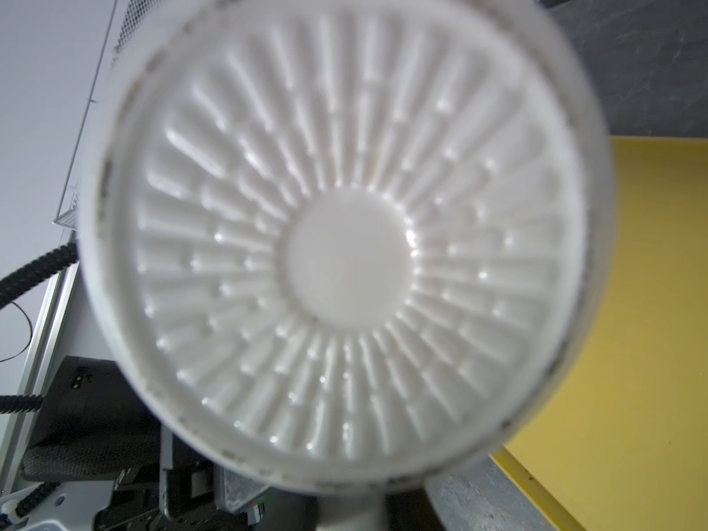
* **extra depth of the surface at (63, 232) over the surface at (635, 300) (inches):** 9.1
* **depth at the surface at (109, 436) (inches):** 6.5
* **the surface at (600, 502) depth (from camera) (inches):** 8.2
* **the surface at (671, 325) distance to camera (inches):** 8.0
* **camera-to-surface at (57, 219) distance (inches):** 15.7
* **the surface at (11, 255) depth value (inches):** 17.0
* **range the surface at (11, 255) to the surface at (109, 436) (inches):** 18.4
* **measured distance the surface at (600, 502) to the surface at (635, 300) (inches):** 5.3
